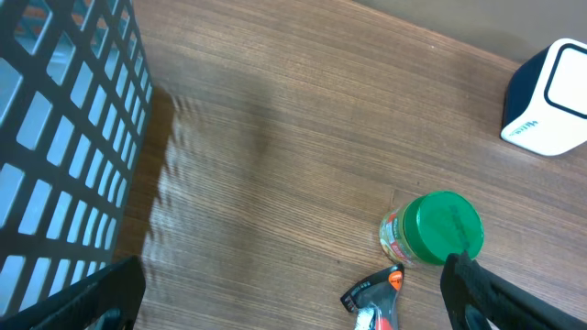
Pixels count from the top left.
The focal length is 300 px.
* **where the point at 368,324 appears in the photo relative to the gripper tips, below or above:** below
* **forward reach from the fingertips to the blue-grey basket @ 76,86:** 4.0 in
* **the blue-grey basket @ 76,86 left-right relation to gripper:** left
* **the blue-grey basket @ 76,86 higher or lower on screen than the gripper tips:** higher
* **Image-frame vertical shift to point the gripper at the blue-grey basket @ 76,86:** up
